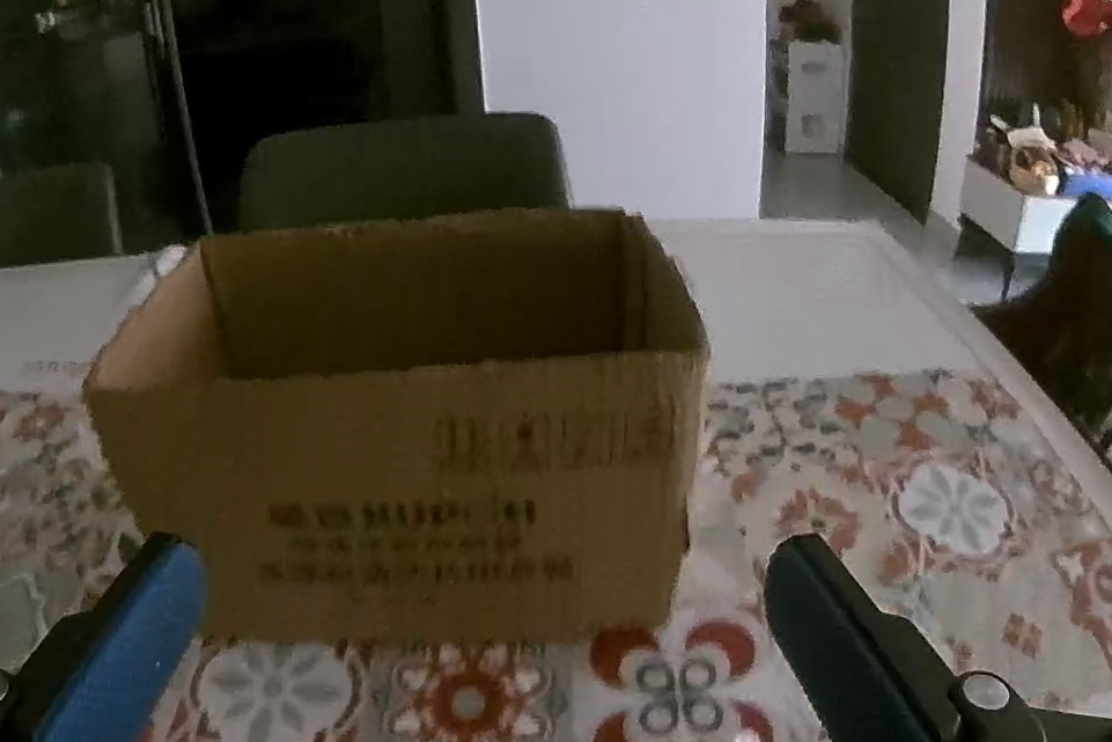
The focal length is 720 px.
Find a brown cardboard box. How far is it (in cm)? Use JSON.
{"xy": [394, 427], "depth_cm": 23.7}
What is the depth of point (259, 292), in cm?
36.9
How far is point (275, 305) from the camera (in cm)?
37.3
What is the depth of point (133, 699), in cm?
8.1
